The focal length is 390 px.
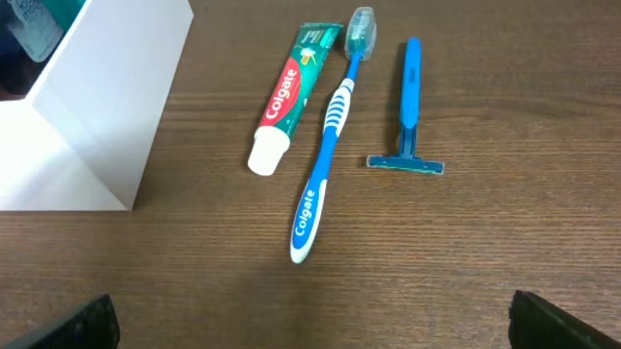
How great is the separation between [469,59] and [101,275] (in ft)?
0.898

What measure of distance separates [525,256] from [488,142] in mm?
72

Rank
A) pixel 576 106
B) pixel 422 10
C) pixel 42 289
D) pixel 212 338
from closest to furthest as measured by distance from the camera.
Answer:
1. pixel 212 338
2. pixel 42 289
3. pixel 576 106
4. pixel 422 10

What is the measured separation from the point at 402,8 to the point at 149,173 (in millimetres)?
232

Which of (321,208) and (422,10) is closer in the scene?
(321,208)

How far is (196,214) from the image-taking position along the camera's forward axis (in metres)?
0.226

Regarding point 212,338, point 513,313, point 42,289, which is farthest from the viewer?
point 42,289

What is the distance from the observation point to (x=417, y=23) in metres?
0.304

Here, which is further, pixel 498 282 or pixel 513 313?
pixel 498 282

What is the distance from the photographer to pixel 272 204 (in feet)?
0.739

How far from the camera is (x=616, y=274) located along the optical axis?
0.188 metres

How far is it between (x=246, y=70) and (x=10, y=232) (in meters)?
0.185

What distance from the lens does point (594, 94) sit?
0.819ft

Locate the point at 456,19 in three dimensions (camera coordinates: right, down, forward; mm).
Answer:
(113, -120, 302)

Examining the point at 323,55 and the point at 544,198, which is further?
the point at 323,55

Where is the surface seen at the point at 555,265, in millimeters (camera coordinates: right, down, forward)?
(121, 45, 193)

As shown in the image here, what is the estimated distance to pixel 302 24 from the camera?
316mm

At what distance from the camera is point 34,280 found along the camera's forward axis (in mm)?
211

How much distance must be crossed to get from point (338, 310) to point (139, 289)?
105mm

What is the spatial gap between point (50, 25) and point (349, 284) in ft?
0.789

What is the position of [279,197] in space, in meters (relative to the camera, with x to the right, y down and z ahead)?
(-0.018, 0.013, 0.228)

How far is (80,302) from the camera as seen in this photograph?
202 mm

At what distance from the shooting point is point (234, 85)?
0.283m
